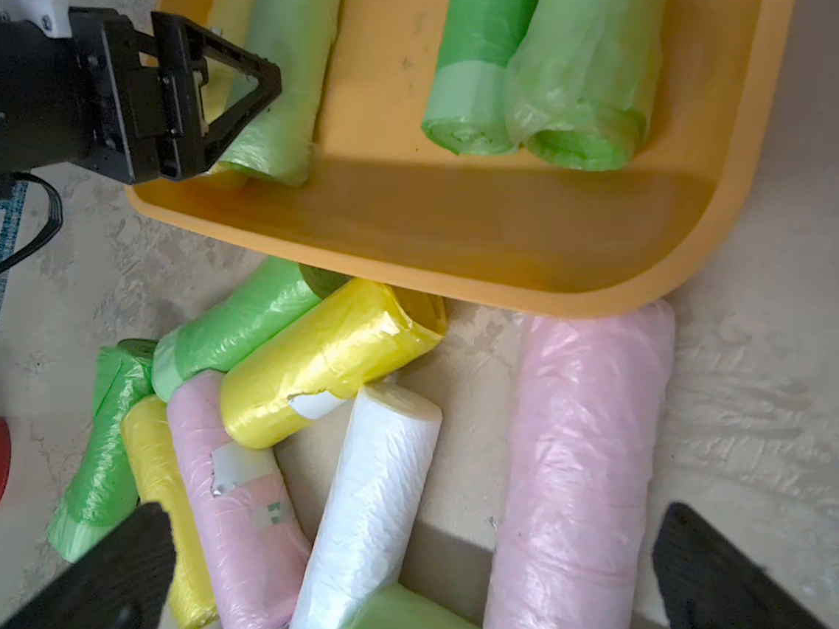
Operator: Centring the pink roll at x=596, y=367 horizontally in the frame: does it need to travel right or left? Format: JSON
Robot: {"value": "left"}
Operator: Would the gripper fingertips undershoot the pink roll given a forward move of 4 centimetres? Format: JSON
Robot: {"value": true}
